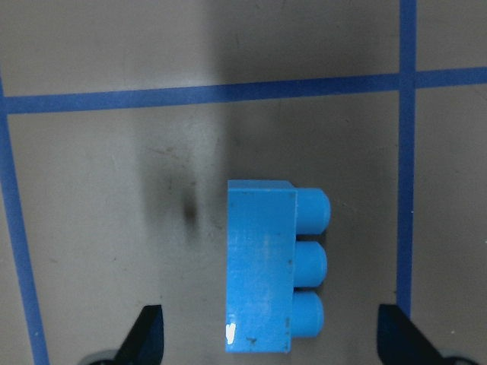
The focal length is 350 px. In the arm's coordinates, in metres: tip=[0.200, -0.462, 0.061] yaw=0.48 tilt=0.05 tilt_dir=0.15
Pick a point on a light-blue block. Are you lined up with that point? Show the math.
Light-blue block: pixel (268, 264)
Where the gripper would land: (265, 281)
Error right in the image ~ 0.001 m
Error up in the image ~ 0.009 m
Image right, in the arm's axes = (cos(yaw), sin(yaw)) = (cos(0.48), sin(0.48)) = (0.887, 0.462)
Image up, in the arm's axes = (-sin(yaw), cos(yaw)) = (-0.462, 0.887)
Move = error right * image right + error up * image up = 0.001 * (0.887, 0.462) + 0.009 * (-0.462, 0.887) = (-0.003, 0.008) m
Target = tip + move = (0.200, -0.462) + (-0.003, 0.008) = (0.197, -0.454) m
Length of the move = sqrt((-0.003)**2 + 0.008**2) = 0.009 m
Lined up (within 0.02 m)? 0.009 < 0.02, so yes
